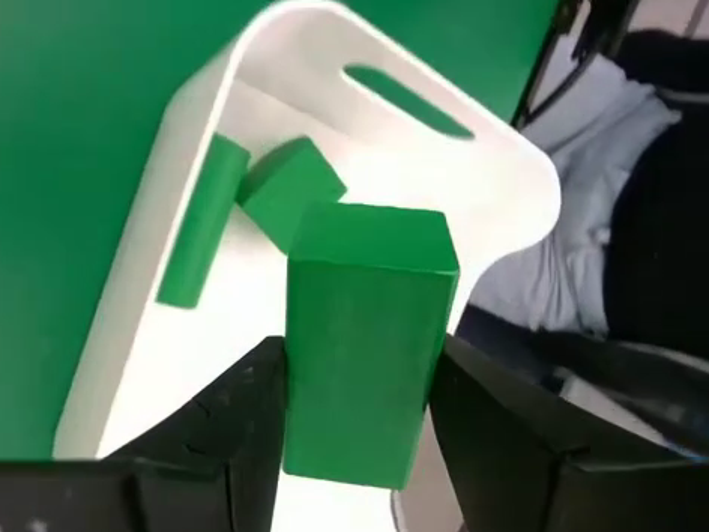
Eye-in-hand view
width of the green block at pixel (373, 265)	3 centimetres
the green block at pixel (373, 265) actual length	6 centimetres
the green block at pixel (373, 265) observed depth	8 centimetres
